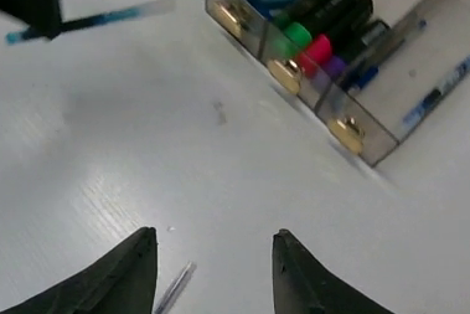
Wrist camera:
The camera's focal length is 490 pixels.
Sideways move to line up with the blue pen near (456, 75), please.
It comes to 23.5 cm to the right.
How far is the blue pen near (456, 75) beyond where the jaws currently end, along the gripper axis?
32.1 cm or so.
